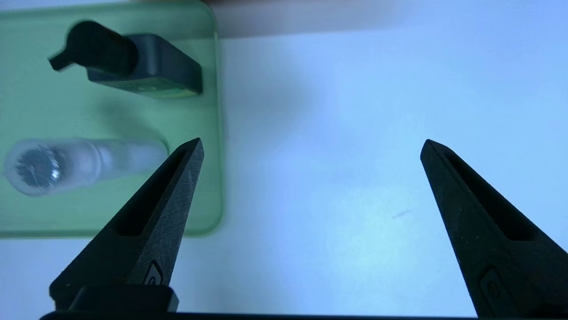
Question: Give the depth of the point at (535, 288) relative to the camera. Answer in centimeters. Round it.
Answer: 6 centimeters.

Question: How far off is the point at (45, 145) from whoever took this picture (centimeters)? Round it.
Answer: 19 centimeters.

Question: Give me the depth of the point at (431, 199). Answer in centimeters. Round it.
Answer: 32 centimeters.

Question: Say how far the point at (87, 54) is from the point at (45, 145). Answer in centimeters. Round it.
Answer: 7 centimeters.

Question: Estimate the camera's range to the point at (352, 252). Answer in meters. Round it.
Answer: 0.33 meters.

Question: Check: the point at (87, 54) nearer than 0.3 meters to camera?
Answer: Yes.

